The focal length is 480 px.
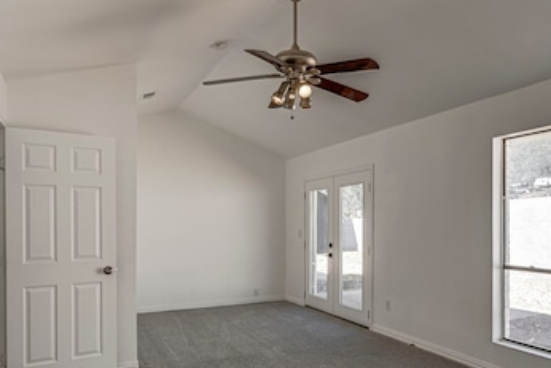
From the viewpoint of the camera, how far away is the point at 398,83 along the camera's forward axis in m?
4.46

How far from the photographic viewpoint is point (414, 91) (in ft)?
14.7

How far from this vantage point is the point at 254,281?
763 centimetres

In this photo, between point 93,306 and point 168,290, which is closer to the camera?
point 93,306

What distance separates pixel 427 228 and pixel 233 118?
3.36 m

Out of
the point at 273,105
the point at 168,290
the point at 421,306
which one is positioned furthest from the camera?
the point at 168,290

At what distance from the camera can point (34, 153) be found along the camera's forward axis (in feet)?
12.9

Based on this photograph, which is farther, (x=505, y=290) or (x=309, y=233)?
(x=309, y=233)

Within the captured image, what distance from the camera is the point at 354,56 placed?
4298 mm

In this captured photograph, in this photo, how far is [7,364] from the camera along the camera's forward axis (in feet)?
12.3

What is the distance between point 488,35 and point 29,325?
4.08m

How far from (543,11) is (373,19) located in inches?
47.0

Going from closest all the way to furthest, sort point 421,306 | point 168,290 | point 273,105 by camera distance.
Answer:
point 273,105, point 421,306, point 168,290

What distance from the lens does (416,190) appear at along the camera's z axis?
16.4 feet

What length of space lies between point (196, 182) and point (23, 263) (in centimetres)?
369

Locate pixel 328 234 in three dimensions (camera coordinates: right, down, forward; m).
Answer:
(0.77, 0.74, 6.70)

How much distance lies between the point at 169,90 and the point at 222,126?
167 centimetres

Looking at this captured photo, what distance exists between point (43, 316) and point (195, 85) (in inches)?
125

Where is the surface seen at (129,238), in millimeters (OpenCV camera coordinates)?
(-1271, 494, 4344)

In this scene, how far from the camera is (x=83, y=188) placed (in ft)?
13.5

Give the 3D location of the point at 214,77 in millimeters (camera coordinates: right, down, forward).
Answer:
(-675, -1198, 5686)

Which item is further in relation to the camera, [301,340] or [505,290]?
[301,340]

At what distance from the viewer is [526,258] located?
12.7 feet
